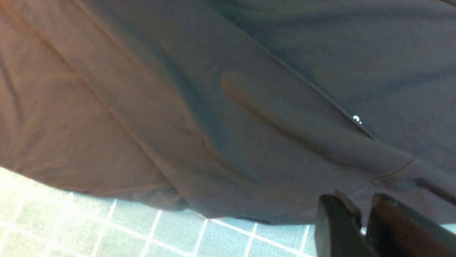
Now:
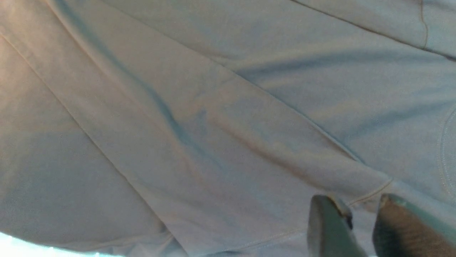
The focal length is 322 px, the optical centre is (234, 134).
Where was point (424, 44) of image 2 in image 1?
out of view
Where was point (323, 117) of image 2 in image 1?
[347, 74]
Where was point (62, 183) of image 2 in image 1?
[82, 130]
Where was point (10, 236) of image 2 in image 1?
[32, 179]
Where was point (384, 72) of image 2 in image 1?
[416, 30]
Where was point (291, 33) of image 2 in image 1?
out of view
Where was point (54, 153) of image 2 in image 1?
[74, 101]
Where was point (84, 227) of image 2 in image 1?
[105, 174]
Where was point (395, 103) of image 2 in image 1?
[425, 63]
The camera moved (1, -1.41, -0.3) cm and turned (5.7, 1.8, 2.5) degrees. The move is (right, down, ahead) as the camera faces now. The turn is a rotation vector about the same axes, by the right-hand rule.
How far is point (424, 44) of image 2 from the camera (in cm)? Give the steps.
In image 1: out of view, so can't triangulate
Depth by eye ≈ 37.0 cm
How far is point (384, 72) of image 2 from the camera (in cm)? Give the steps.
In image 1: (416, 30)
Lens distortion: small
With the camera's turn undone = (416, 30) rotated by (-5.7, -1.8, -2.5) degrees = (394, 59)
Parallax in y = 59 − 72 = -13 px
Pixels from centre = 59 − 134 = -75 px
Depth = (focal length × move down − pixels from centre × move ahead) / parallax = (322 × (-1.41) − (-75) × (-0.3)) / (-13) = (-454.02 − 22.5) / (-13) = -476.52 / (-13) = 36.7 cm
